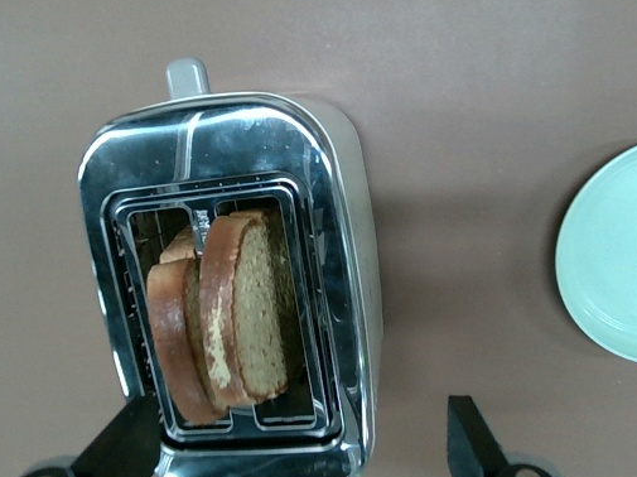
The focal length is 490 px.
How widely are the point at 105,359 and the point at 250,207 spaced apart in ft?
1.123

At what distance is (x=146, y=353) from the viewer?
304 millimetres

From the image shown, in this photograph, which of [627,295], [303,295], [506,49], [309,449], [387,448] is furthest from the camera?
[387,448]

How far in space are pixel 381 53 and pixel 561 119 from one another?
16.0 cm

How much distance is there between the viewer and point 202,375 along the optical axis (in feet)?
0.873

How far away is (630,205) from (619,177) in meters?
0.026

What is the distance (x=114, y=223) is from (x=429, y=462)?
39.4cm

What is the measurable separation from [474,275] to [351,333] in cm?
20.6

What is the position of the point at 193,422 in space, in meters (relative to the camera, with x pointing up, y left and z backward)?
(-0.102, 0.069, -0.278)

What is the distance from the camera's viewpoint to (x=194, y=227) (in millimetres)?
271

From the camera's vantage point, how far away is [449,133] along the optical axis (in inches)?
16.20

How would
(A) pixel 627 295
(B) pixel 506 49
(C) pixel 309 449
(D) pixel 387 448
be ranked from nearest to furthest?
(C) pixel 309 449, (B) pixel 506 49, (A) pixel 627 295, (D) pixel 387 448

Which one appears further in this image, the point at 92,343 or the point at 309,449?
the point at 92,343

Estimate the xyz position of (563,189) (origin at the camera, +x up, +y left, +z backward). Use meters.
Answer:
(0.042, -0.210, -0.409)

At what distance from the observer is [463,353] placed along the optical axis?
1.516 feet

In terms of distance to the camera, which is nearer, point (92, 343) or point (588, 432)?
point (588, 432)

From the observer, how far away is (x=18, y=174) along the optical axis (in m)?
0.484

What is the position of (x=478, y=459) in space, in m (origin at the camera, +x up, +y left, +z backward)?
(-0.052, -0.038, -0.115)

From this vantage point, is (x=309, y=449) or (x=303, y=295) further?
(x=309, y=449)

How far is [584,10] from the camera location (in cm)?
37.0

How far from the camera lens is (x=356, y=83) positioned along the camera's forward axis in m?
0.412

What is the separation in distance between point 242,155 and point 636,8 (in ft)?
1.109

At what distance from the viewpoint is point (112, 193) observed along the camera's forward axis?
272 millimetres
